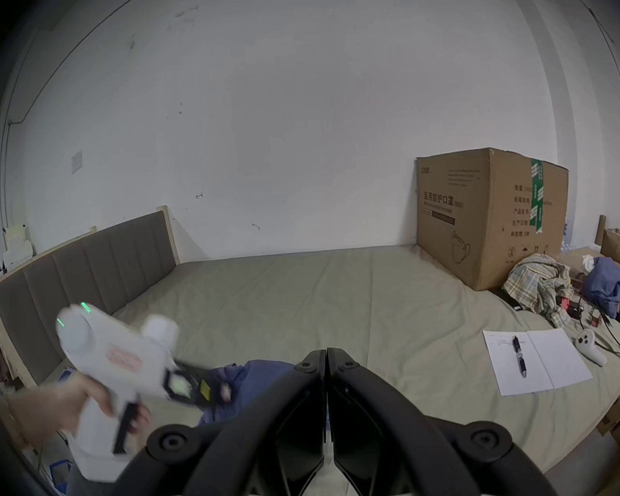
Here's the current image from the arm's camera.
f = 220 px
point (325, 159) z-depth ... 1.085 m.
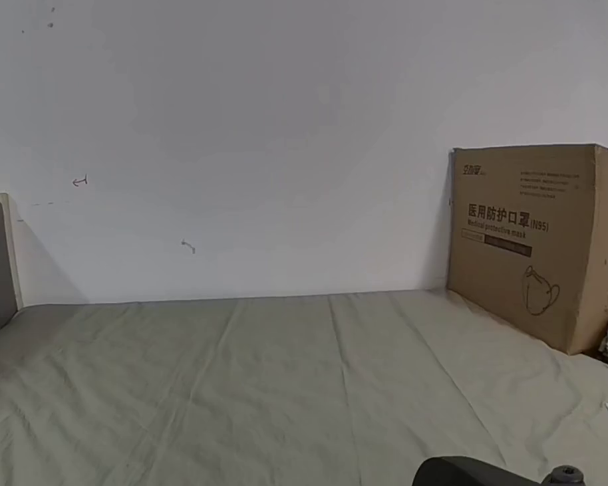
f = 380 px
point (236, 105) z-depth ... 1.080 m.
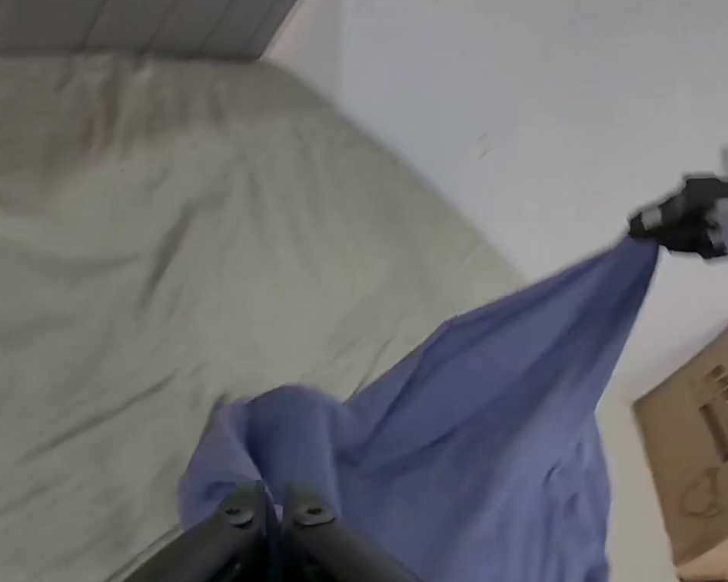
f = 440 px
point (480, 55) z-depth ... 0.945 m.
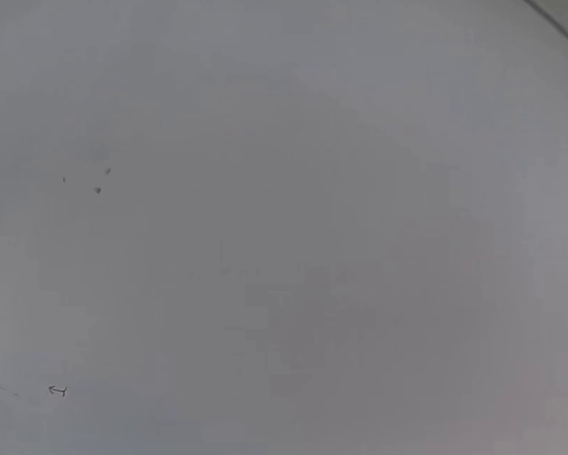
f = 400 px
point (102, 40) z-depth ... 1.084 m.
